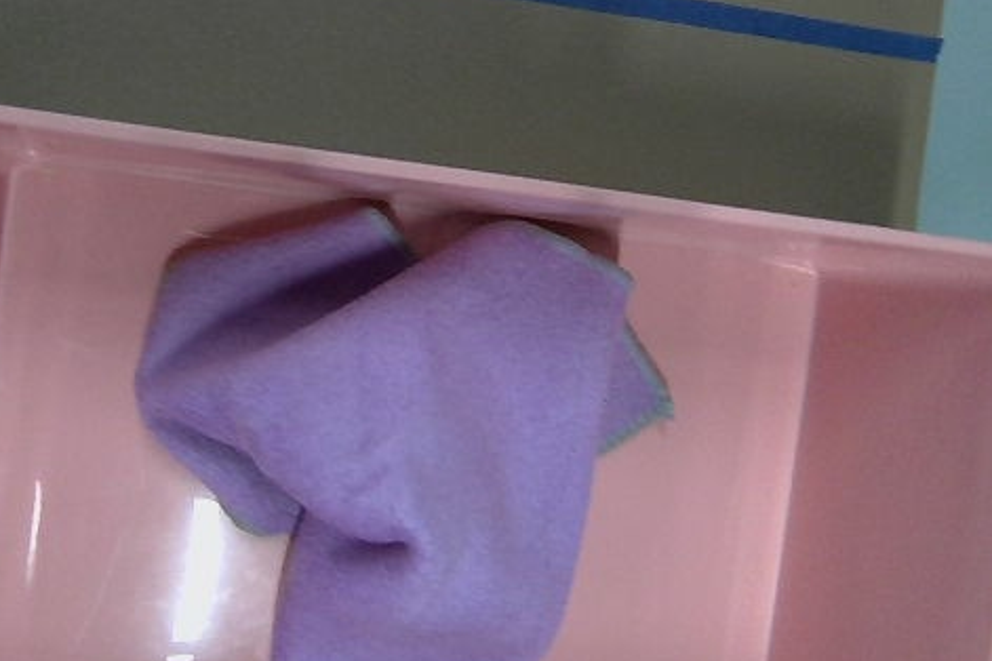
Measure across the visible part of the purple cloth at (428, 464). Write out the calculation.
Real span ≈ 15.9 cm
Edge pixels: (245, 526), (665, 386)
Span in the image = sqrt((665 - 245)^2 + (526 - 386)^2) = 443 px
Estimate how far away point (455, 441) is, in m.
0.30
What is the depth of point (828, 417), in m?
0.36
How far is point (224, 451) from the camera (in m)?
0.32
